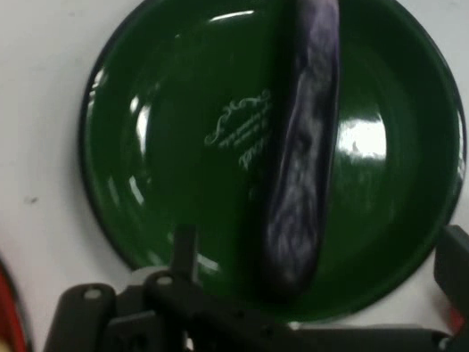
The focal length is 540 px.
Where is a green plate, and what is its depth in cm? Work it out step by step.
Location: (168, 129)
Edges: (92, 70), (459, 194)
Size in the image = √((459 − 92)² + (194 − 70)²) = 387 px
Real size ≈ 23.3 cm
Distance = focal length × real size ÷ size in the image = 540 × 23.3 ÷ 387 = 32.5 cm
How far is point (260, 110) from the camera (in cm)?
35.4
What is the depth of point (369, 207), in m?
0.336
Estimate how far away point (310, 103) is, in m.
0.316
